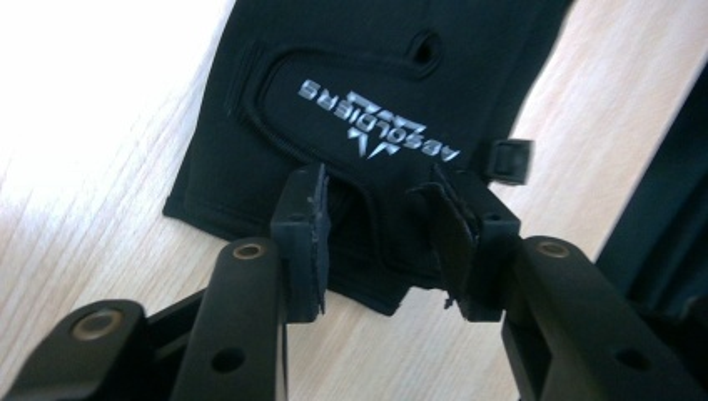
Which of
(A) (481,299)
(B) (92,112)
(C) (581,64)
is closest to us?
(A) (481,299)

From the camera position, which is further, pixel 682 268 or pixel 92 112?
pixel 682 268

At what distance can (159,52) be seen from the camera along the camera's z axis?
12.4cm

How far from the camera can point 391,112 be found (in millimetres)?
103

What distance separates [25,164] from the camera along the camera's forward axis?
118mm

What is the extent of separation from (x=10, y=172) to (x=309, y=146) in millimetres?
101

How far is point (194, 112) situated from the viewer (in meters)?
0.13

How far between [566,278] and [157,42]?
0.14 metres

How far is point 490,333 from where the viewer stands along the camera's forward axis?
0.15 metres

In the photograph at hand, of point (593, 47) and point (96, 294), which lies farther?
point (593, 47)

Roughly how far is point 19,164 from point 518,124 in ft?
0.60

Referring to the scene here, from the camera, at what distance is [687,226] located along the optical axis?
0.17 metres

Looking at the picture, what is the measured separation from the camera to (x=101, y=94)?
0.12 m

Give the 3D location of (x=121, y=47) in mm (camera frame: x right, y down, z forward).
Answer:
(-79, -52, 122)

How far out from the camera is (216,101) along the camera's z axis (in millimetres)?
102

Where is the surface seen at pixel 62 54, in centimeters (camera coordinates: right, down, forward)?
(-9.6, -4.8, 11.9)

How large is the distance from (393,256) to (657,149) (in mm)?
149

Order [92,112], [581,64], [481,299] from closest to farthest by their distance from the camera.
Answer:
1. [481,299]
2. [92,112]
3. [581,64]

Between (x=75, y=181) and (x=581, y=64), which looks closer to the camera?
(x=75, y=181)

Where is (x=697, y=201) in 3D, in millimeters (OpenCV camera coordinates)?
(165, 0, 173)

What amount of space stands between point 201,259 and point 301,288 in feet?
0.23

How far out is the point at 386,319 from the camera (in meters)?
0.15

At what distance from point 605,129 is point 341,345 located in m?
0.15
